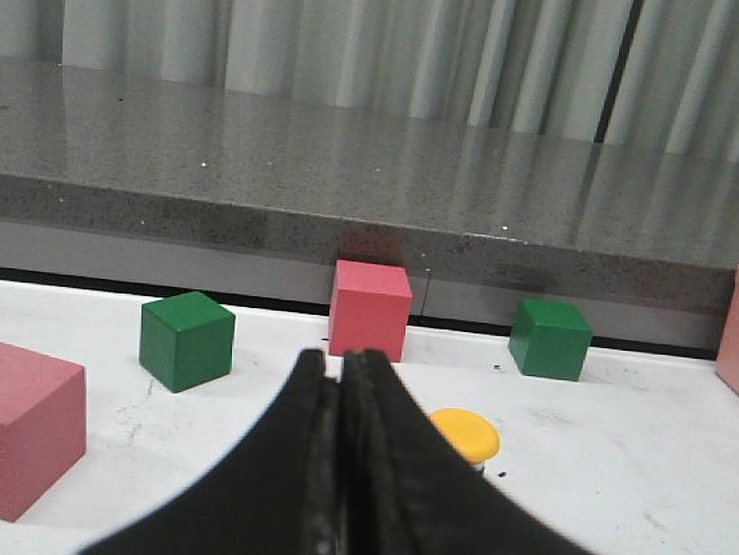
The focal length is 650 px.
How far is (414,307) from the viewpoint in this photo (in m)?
0.608

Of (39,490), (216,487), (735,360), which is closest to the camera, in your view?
(216,487)

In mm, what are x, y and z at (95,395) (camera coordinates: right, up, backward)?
(-183, -79, -438)

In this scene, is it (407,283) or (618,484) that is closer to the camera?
(618,484)

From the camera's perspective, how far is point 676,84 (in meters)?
1.149

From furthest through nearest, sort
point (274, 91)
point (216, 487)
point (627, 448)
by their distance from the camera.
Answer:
point (274, 91)
point (627, 448)
point (216, 487)

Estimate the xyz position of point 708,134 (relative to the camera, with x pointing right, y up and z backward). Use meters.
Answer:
(0.608, 0.258, -1.192)

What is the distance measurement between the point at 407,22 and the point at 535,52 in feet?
0.733

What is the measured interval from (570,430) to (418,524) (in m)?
0.456

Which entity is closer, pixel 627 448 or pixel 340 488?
pixel 340 488

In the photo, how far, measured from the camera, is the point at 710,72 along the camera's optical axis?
1.132 m

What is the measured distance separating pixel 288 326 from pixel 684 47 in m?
0.920

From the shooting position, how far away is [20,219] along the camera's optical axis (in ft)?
1.806

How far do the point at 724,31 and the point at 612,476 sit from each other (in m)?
0.947

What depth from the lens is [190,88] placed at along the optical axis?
1066 millimetres

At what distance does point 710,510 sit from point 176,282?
44.3cm

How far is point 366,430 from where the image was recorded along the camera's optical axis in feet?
0.308

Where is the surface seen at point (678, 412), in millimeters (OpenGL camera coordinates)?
(245, -107, -537)

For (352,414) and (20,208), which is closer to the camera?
(352,414)

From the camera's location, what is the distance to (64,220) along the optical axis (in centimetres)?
55.2

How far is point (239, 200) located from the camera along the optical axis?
0.561m

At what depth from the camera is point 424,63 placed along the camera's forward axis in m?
1.107

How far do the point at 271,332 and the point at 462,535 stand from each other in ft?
1.623
